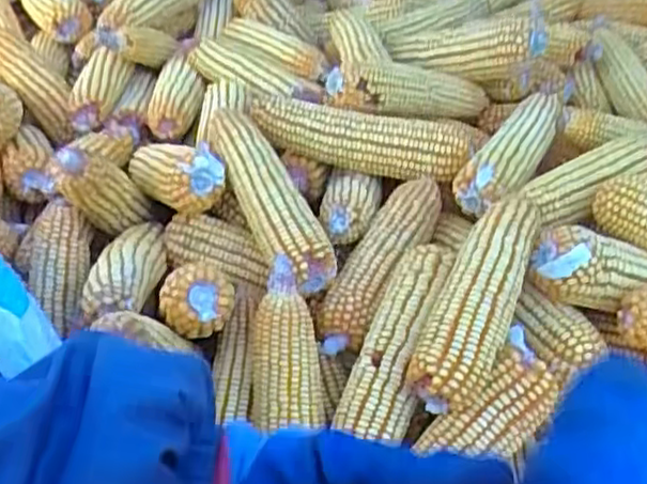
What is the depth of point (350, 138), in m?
0.701
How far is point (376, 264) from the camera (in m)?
0.629
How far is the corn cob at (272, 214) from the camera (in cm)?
66.5
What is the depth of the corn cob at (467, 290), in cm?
55.6
